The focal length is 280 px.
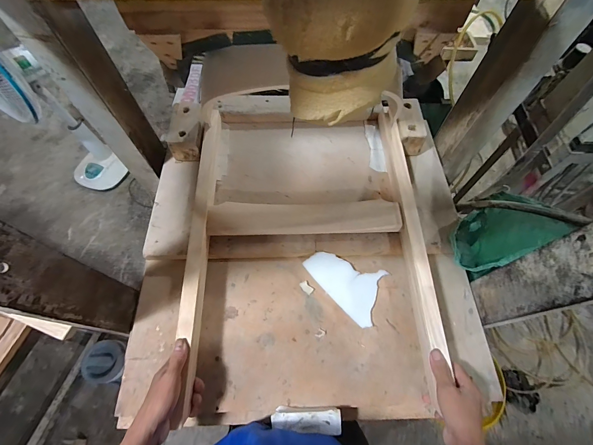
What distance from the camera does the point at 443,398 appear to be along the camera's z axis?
45.5cm

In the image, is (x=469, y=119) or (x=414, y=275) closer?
(x=414, y=275)

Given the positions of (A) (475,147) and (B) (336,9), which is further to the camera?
(A) (475,147)

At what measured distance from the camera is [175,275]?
0.649 m

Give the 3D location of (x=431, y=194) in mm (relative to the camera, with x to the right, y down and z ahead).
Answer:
(348, -73, 730)

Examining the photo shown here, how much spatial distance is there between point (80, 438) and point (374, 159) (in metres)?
1.659

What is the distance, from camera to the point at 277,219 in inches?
25.71

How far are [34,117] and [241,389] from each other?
155.4 cm

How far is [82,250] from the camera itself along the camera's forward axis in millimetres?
1662

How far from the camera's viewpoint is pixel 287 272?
2.180 feet

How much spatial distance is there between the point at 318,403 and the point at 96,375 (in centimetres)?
105.0

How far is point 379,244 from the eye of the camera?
66.7 cm

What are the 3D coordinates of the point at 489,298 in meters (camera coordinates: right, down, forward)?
(0.417, 0.165, 0.609)

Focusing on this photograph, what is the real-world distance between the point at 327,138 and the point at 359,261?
1.212ft

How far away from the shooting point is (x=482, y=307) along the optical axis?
63.1 centimetres

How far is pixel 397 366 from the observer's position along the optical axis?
22.73 inches

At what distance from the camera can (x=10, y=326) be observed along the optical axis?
675 millimetres

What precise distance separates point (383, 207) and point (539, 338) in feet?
4.513

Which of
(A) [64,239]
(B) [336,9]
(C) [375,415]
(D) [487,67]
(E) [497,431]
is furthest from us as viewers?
(A) [64,239]

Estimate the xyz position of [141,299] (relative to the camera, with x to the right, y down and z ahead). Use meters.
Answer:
(-0.348, 0.173, 0.633)

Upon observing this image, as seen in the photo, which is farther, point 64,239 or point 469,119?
point 64,239

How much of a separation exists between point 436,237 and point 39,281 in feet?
2.505

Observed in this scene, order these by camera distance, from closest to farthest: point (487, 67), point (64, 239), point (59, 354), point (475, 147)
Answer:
point (487, 67) < point (475, 147) < point (59, 354) < point (64, 239)
